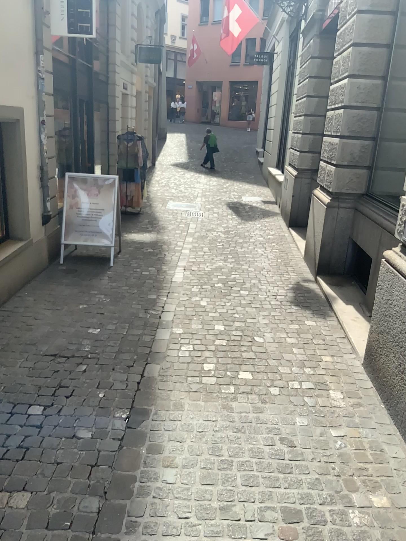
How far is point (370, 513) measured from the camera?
2057 millimetres

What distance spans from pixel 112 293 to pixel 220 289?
45.6 inches

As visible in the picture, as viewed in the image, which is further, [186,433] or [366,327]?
[366,327]

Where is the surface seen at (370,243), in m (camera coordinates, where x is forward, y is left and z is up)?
(4.65, -1.73, 0.22)

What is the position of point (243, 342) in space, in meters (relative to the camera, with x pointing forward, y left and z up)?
(3.76, -0.34, -0.65)

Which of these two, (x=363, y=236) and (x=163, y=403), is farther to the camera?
(x=363, y=236)

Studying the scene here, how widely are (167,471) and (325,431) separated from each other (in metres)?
0.97

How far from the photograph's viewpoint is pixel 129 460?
7.64 ft

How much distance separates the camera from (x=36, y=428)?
2.53m

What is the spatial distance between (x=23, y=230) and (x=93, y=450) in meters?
2.95

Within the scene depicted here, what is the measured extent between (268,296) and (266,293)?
0.20 feet

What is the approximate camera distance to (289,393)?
3025mm

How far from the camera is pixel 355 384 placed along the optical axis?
3160 mm

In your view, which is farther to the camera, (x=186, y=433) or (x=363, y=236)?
(x=363, y=236)

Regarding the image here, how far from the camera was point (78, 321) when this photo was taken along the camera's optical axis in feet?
13.1

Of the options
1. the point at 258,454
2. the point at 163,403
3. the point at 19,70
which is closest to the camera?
the point at 258,454

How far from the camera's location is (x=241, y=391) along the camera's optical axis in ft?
9.93

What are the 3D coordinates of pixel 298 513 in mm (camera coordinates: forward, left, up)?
(2041, -434, -1127)

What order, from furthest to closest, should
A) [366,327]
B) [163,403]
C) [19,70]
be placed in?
1. [19,70]
2. [366,327]
3. [163,403]

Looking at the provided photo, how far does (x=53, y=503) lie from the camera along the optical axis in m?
2.03

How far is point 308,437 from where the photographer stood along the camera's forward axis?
8.44 ft

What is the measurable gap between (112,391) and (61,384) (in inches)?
13.6

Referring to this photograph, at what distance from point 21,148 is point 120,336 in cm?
225
